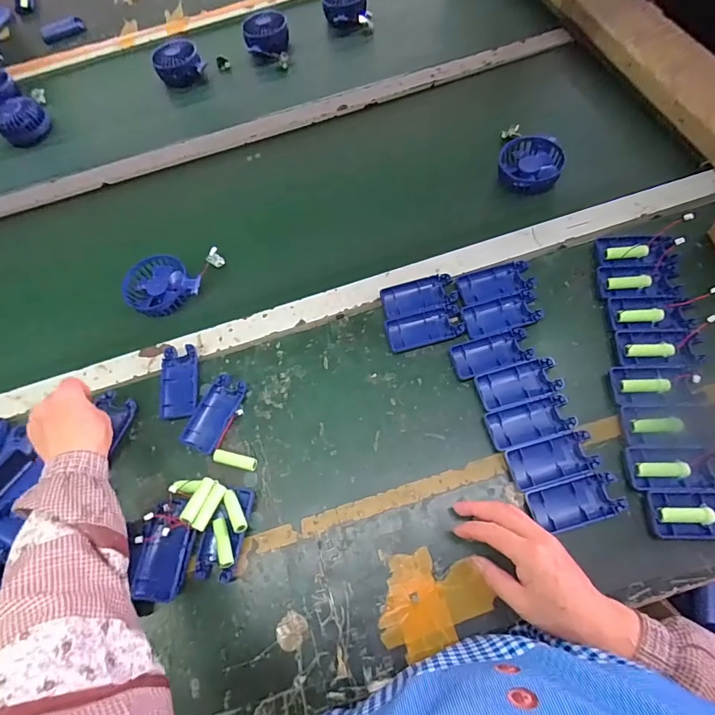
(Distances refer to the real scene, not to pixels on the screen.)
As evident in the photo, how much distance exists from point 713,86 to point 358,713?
847mm

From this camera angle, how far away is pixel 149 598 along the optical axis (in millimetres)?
448

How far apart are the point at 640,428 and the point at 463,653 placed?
0.974ft

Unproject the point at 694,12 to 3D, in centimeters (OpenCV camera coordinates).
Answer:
(94.1, -96.2, 122.6)

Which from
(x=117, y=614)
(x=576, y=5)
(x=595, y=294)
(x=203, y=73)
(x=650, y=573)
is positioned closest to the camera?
(x=117, y=614)

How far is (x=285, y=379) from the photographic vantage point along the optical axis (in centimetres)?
55.1

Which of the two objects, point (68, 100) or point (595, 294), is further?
point (68, 100)

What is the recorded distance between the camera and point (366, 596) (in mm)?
449

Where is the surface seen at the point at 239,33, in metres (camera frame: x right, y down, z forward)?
(-0.226, -0.619, 0.841)

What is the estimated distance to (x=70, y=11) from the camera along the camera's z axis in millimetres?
1010

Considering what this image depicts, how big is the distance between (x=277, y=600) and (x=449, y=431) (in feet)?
0.844

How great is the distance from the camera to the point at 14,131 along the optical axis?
2.619ft

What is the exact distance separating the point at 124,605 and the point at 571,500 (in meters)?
0.428

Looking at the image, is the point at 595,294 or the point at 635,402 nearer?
the point at 635,402

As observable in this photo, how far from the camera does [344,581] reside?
0.455 meters

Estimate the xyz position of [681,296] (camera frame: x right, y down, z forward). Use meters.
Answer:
(0.384, -0.073, 0.522)

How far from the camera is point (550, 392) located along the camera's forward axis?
49.8 cm

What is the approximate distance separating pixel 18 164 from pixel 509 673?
1.072 metres

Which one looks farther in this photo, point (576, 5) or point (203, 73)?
point (203, 73)

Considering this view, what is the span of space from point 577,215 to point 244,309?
48.1 cm

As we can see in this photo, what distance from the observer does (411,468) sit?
0.491 m

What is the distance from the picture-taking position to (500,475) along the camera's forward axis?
1.575 feet

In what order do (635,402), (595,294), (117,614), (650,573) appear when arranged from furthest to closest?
(595,294) → (635,402) → (650,573) → (117,614)
